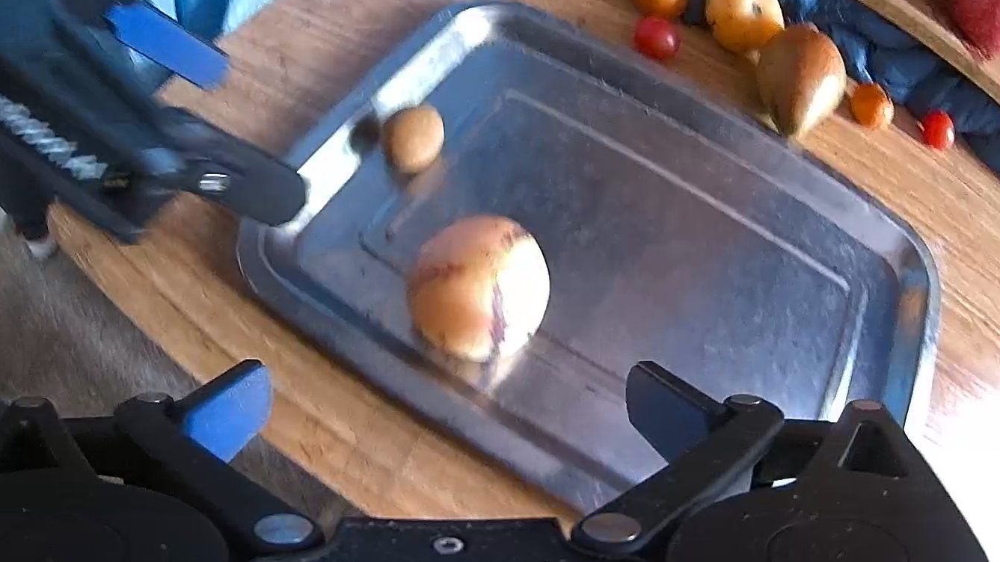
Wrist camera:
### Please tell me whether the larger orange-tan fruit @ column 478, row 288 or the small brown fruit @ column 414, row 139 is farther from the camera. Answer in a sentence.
Comparing the larger orange-tan fruit @ column 478, row 288 with the small brown fruit @ column 414, row 139, the object at greater depth is the small brown fruit.

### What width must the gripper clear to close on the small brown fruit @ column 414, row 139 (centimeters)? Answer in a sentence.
A gripper closing on the small brown fruit @ column 414, row 139 needs an opening of about 2.9 centimeters.

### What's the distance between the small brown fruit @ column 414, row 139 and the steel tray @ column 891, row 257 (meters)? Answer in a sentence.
In the real scene, the small brown fruit @ column 414, row 139 and the steel tray @ column 891, row 257 are separated by 0.250 meters, point to point.

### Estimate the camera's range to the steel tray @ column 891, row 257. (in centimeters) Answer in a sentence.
The distance from the camera to the steel tray @ column 891, row 257 is 22.4 centimeters.

